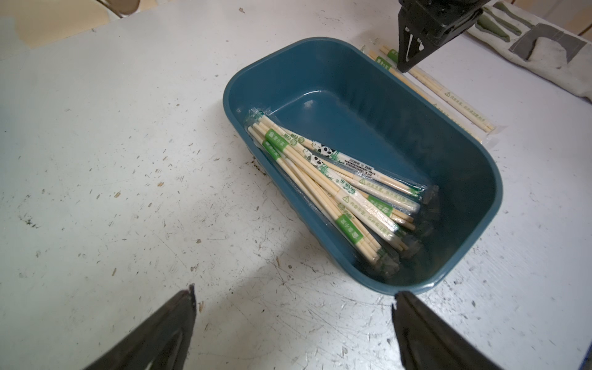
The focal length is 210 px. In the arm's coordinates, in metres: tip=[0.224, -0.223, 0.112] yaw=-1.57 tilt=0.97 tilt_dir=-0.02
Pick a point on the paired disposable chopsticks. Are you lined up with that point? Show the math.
Paired disposable chopsticks: at (329, 185)
Going straight down, the gripper lands at: (292, 303)
Offset right in the picture ≈ 0.040 m
Offset up in the picture ≈ 0.105 m
Picture right, in the arm's axes = (cos(yaw), sin(yaw)) = (cos(-1.57), sin(-1.57)) = (0.001, -1.000)
Picture up, in the arm's axes = (-sin(yaw), cos(yaw)) = (1.000, 0.001)
Move = offset right * picture right + offset up * picture up = 0.040 * (0.001, -1.000) + 0.105 * (1.000, 0.001) = (0.105, -0.040) m
Target = tip + move = (0.224, -0.223) + (0.105, -0.040) = (0.329, -0.263) m
Distance to move = sqrt(0.105^2 + (-0.040)^2) = 0.112 m
Lined up (within 0.02 m)? 0.112 >= 0.02, so no
